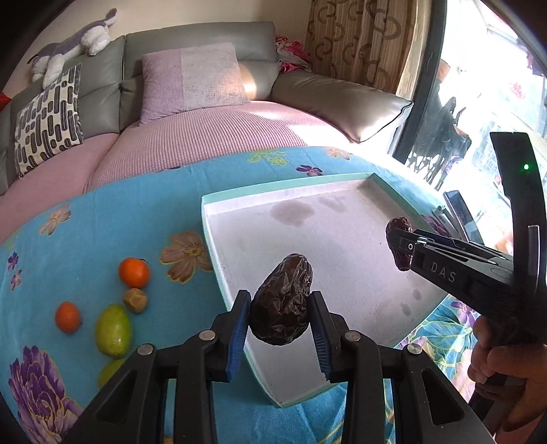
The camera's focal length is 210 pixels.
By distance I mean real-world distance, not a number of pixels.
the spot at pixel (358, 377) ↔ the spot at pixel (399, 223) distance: 0.178 m
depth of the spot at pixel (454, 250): 0.100 m
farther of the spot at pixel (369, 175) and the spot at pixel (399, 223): the spot at pixel (369, 175)
